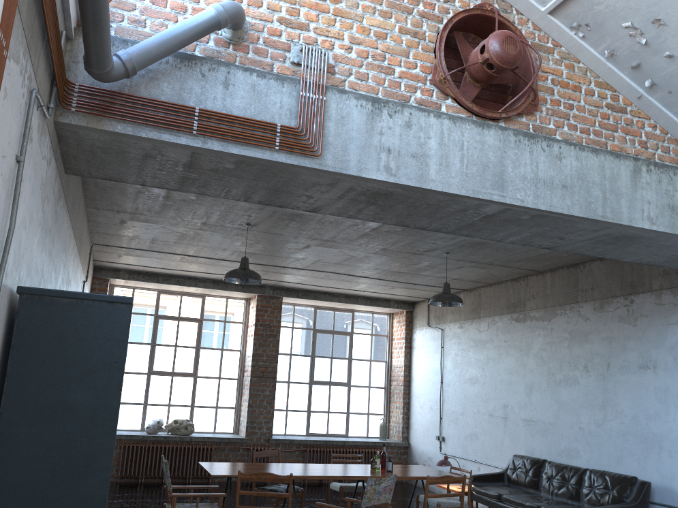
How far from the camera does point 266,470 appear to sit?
7099mm

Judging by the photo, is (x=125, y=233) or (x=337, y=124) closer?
(x=337, y=124)

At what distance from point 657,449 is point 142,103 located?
6.95 m

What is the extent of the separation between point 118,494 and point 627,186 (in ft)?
29.0

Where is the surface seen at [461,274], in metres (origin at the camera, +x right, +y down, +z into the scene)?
(2.08, 0.34, 10.27)

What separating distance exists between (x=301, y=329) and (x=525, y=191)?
30.1 ft

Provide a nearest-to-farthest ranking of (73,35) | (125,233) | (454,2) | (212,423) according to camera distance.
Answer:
(73,35) → (454,2) → (125,233) → (212,423)

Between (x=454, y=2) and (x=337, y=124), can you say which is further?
(x=454, y=2)

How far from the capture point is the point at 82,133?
13.1 feet

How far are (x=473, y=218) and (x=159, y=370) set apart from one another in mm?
8943

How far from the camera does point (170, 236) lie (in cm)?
875

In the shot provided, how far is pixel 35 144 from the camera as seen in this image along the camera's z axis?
3265mm

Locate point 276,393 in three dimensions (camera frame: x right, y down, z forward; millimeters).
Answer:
(-1350, 3047, 13131)

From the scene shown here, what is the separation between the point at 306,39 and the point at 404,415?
10.2m

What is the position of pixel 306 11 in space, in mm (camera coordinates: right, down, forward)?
(-250, -1894, 4718)

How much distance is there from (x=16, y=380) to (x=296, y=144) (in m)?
2.34

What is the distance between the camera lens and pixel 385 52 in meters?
4.90

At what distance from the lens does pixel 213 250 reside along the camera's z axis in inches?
376

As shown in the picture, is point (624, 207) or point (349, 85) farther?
point (624, 207)

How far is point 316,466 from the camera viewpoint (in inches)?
302

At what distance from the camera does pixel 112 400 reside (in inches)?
123

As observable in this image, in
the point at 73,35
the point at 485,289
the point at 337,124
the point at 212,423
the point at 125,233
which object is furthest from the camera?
the point at 212,423

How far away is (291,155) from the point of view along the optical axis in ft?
14.2
